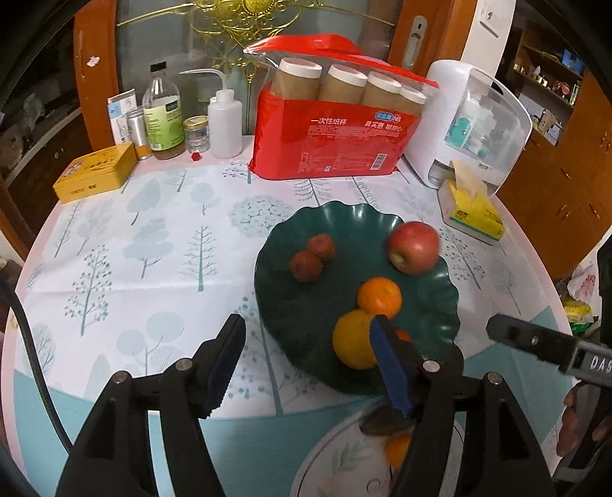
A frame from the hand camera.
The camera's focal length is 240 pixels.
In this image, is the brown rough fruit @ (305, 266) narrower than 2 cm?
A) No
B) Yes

A)

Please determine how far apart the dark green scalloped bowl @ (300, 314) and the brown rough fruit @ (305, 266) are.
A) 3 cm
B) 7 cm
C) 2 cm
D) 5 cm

D)

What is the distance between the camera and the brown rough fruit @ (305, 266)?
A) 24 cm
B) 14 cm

A)

